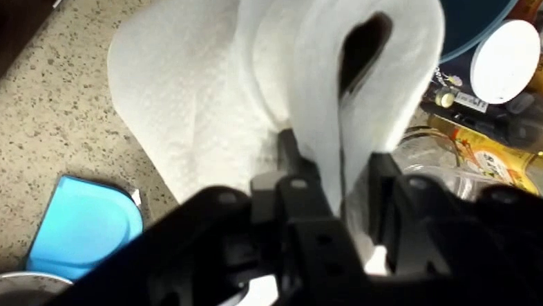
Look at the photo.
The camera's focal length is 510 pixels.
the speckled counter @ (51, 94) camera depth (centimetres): 46.4
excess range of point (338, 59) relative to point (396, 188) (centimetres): 2.2
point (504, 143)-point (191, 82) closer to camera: point (191, 82)
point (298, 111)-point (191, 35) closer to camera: point (298, 111)
